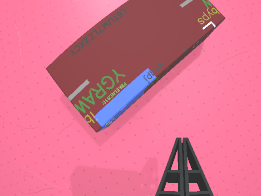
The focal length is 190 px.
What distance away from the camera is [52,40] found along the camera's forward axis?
196mm

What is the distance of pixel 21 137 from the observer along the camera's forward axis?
18.9cm

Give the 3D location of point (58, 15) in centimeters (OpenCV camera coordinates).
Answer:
(-8.7, -9.3, 19.8)

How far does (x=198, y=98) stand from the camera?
186 millimetres

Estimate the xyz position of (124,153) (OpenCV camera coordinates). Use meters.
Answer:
(-0.007, 0.055, 0.184)

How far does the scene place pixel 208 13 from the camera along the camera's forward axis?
0.136m

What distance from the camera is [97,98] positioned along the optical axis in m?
0.133

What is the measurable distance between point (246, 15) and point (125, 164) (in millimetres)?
227

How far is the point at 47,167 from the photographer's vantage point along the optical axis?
0.609 ft

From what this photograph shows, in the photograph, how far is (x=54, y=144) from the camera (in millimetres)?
187

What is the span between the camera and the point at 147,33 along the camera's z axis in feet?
0.445

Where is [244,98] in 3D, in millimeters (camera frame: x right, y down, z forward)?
(125, 1, 184)

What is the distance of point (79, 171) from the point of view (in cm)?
18.4
